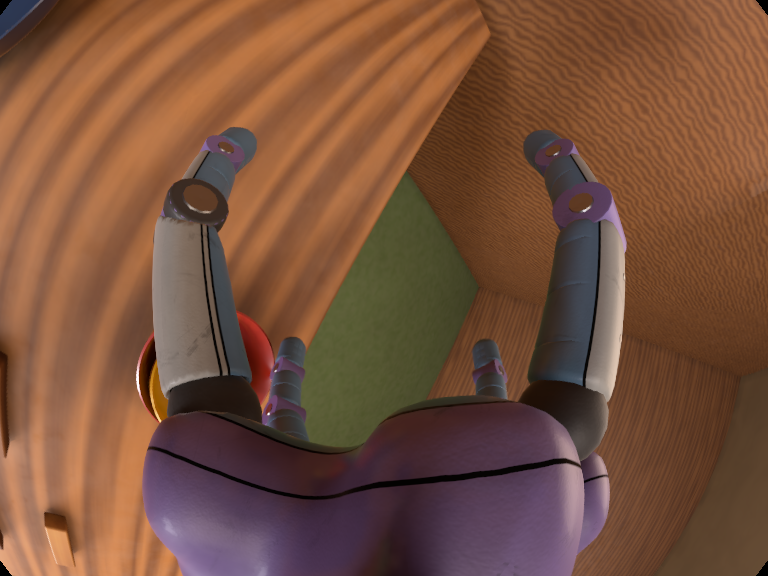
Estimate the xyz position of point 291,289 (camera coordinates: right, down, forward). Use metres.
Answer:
(-0.094, 0.002, 0.278)

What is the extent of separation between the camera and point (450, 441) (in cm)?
2.8

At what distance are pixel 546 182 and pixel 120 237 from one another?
0.866ft

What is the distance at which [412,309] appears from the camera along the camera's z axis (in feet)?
6.428

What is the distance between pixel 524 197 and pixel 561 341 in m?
1.405

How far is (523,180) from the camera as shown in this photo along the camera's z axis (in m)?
1.114

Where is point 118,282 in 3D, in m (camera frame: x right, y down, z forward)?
(-0.202, -0.004, 0.149)

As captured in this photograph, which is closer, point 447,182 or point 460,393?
point 447,182

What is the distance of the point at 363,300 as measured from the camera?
156.2cm

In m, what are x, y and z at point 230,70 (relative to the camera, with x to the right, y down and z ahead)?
(-0.127, -0.180, 0.162)

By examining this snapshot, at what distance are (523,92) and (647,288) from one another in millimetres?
1359

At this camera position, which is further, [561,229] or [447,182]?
[447,182]

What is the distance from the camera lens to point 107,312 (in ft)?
0.475

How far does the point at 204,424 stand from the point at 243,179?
22.3 cm

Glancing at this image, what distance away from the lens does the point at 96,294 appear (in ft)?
0.444

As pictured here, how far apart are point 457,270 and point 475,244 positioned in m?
0.389

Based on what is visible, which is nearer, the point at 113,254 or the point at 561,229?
the point at 561,229

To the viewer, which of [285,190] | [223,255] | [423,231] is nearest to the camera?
[223,255]

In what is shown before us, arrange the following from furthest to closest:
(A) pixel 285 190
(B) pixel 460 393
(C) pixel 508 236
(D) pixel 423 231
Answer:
1. (B) pixel 460 393
2. (D) pixel 423 231
3. (C) pixel 508 236
4. (A) pixel 285 190

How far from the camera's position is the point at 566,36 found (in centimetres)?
43.1

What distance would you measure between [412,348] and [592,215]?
2111 mm

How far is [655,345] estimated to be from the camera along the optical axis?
1618mm

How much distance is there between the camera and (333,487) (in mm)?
36
